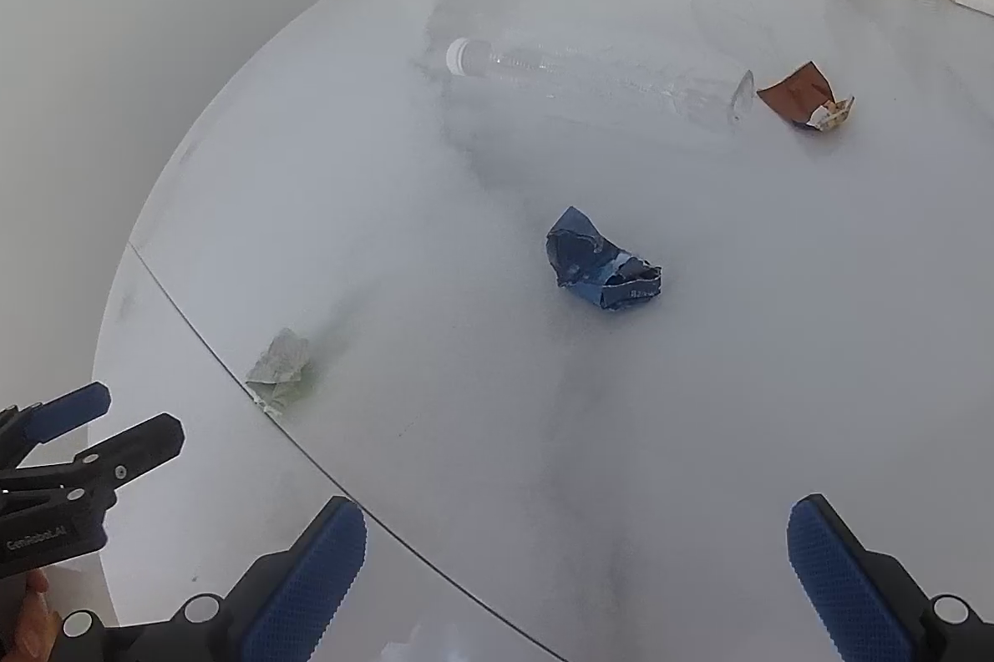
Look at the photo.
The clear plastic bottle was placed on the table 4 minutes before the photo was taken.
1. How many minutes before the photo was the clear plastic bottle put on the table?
It was put there 4 minutes before the photo.
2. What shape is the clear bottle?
It is long and roughly cylindrical, narrowing toward the capped end.
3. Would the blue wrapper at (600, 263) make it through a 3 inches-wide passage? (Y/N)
Y
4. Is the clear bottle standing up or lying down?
The bottle is lying on its side.
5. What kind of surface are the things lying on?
They are lying on a smooth white tabletop with faint grey marbling and a curved edge.
